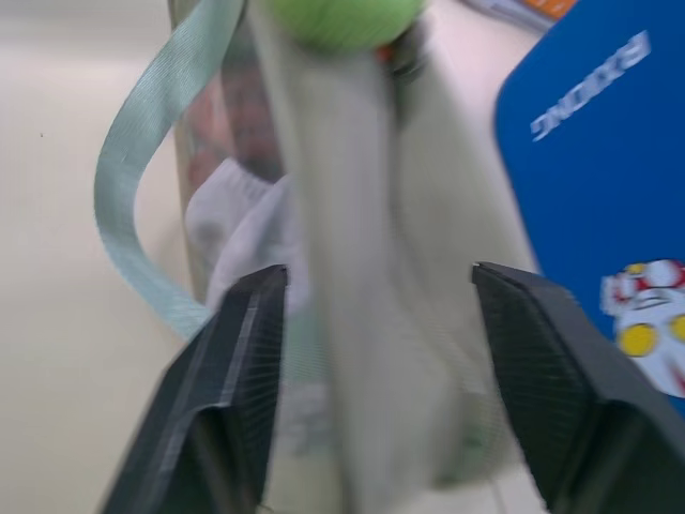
Operator: How far away from the viewer does the spot at (569, 477) sit, in centimetres? Just the number.
Robot: 6.4
Operator: What's the camera's distance to the spot at (534, 150), in centimetres? Just the number.
Robot: 34.5
Operator: Could you check which is nearer to the camera, the spot at (581, 69) or the spot at (512, 419)?
Robot: spot at (512, 419)
Operator: Need the farther of the spot at (632, 67) and the spot at (553, 348) from the camera.
Robot: spot at (632, 67)
